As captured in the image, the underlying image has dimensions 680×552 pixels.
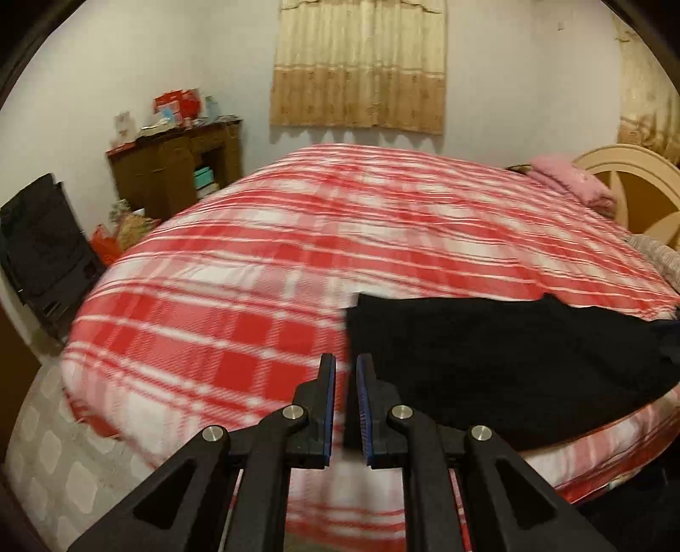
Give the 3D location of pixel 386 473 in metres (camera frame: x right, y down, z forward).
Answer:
(0.028, 0.115, 0.138)

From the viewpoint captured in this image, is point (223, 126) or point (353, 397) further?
point (223, 126)

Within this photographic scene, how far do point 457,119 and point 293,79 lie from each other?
4.831 ft

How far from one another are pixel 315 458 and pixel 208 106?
8.875 ft

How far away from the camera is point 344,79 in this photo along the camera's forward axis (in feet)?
5.36

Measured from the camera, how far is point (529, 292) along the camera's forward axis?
28.2 centimetres

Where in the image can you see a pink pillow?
[570,183]

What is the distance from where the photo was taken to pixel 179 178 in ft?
4.44

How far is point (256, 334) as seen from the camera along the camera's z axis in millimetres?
199

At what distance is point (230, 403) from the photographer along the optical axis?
0.15m

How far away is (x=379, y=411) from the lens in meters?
0.08

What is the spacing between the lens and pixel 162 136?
1095 mm

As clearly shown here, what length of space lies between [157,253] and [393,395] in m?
0.33

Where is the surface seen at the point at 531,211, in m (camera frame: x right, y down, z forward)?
(0.546, -0.238, 0.583)

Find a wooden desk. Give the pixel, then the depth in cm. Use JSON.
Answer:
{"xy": [179, 170], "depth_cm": 132.9}

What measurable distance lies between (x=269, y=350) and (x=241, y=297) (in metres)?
0.06

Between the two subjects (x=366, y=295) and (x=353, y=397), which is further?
(x=366, y=295)

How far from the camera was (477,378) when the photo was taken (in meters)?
0.18

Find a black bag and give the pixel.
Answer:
(38,242)

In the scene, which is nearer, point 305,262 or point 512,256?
point 305,262
